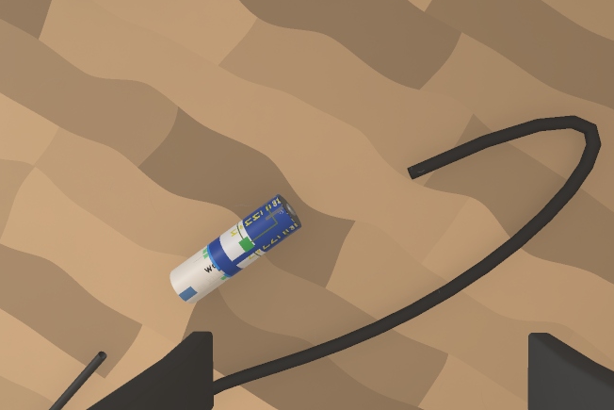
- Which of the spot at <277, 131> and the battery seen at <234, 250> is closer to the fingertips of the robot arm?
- The battery seen at <234, 250>.
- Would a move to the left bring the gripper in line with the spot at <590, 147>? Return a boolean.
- False
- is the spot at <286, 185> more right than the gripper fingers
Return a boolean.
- False
